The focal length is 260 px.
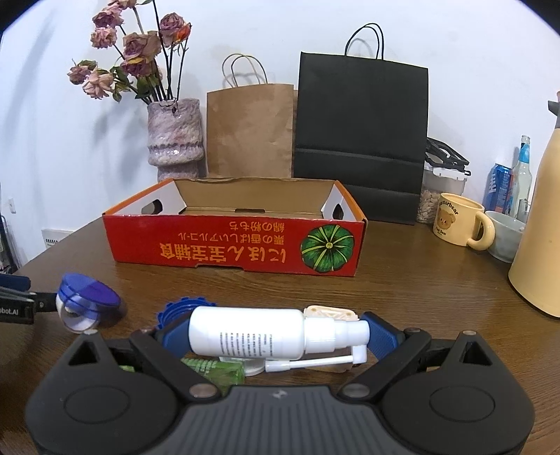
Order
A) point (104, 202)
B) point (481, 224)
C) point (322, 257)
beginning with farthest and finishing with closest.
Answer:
point (104, 202) > point (481, 224) > point (322, 257)

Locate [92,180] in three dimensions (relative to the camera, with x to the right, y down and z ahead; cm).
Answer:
(-64.4, -24.8, 69.1)

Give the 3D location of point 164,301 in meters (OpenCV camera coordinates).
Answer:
(-0.121, 0.050, 0.247)

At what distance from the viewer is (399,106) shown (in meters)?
0.389

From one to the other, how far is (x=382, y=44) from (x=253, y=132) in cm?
36.0

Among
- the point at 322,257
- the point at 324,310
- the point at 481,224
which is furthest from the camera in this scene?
the point at 481,224

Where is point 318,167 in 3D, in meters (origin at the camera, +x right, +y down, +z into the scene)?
(0.070, -0.162, 0.469)

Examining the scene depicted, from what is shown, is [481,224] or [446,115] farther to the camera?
[446,115]

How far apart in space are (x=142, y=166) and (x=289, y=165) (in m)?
0.443

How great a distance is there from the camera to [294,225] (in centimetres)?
27.1

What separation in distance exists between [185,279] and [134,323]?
0.085 meters

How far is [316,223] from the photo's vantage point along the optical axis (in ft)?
0.879

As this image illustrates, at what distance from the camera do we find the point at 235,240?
11.15 inches

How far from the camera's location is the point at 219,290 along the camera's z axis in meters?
0.270

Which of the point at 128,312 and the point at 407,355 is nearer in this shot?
the point at 407,355

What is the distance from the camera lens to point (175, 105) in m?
0.446

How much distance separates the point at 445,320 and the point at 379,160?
12.81 inches

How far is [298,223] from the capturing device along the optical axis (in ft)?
0.884

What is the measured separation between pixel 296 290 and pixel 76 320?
0.227 meters

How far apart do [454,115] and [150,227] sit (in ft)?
2.184

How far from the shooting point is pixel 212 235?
282 mm

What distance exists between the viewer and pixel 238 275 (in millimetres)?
297

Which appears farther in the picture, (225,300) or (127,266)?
(127,266)
